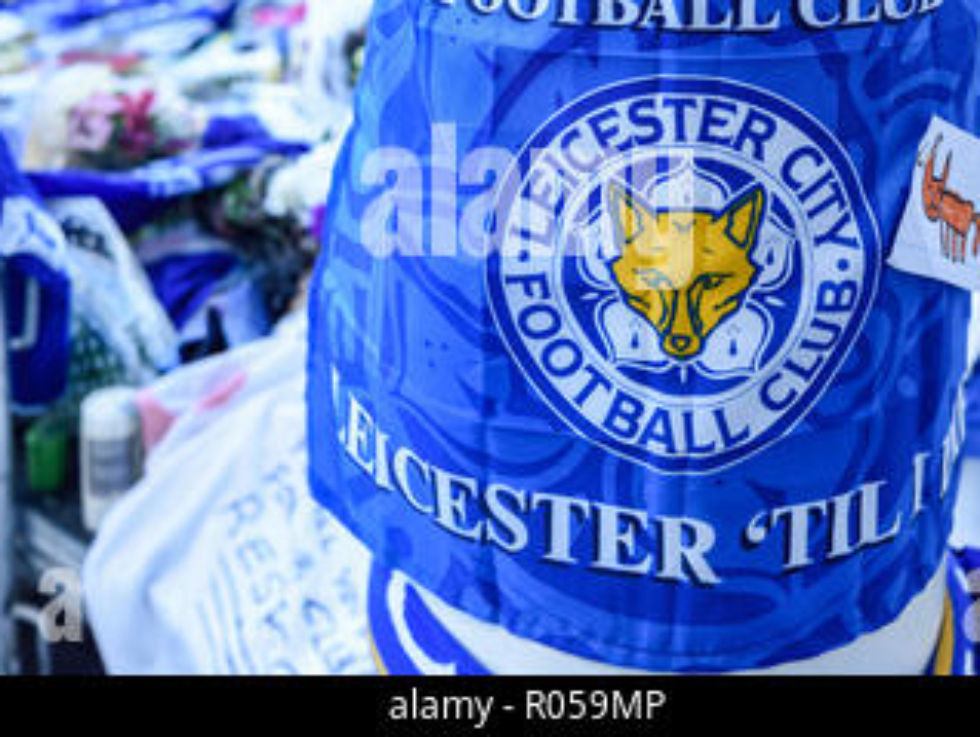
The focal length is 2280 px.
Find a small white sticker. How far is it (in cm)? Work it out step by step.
Location: (947, 208)
Edge pixels: (938, 279), (956, 127)
Size in the image = sqrt((956 - 938)^2 + (279 - 127)^2) = 153 px
Real size: about 15.1 cm
Distance from the camera = focal length * real size / size in the image = 2280 * 15.1 / 153 = 225.0 cm
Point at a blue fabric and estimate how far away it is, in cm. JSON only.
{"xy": [587, 118], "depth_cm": 214.9}
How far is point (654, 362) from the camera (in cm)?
218.6
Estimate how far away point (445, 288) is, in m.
2.242
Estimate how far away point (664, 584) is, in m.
2.252
